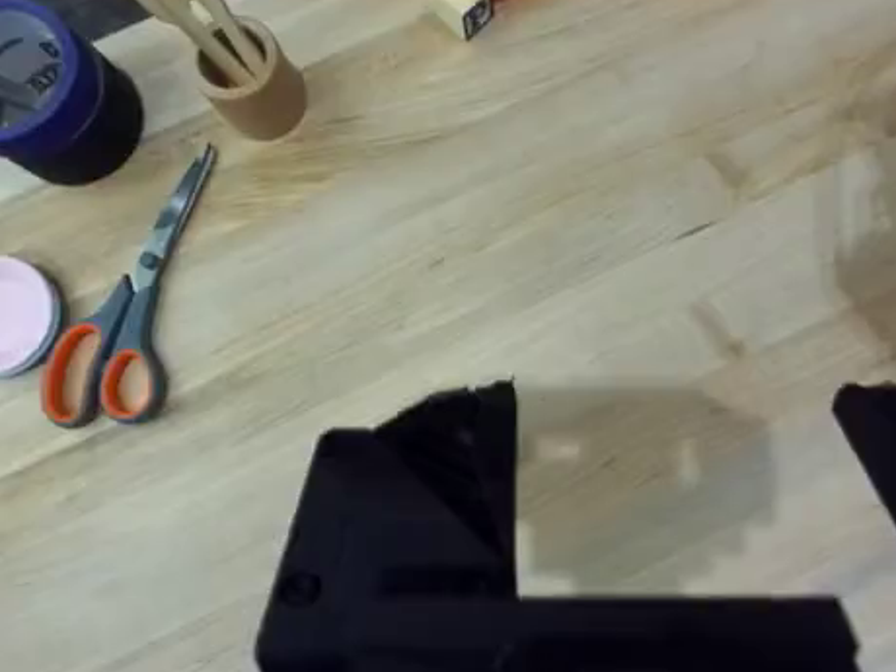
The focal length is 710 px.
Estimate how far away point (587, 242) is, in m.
0.48
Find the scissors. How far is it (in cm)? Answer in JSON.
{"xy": [104, 349], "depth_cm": 46.6}
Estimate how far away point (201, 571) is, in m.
0.45
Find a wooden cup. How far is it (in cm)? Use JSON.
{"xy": [260, 106], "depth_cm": 46.3}
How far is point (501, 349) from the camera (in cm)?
47.1
